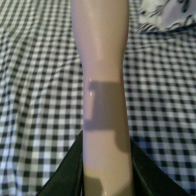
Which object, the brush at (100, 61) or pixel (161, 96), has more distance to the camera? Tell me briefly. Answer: Pixel (161, 96) is further away.
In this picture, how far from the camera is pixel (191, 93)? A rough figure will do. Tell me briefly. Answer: Its depth is about 36 centimetres.
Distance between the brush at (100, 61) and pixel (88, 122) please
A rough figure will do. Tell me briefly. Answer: roughly 3 centimetres
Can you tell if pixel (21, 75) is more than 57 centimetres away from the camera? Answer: no
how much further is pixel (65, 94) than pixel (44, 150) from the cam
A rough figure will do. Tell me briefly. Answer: It's 7 centimetres deeper.
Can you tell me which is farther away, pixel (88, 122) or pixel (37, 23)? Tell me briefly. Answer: Pixel (37, 23) is deeper.
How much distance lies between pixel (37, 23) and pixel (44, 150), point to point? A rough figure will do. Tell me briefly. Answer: That's roughly 38 centimetres.
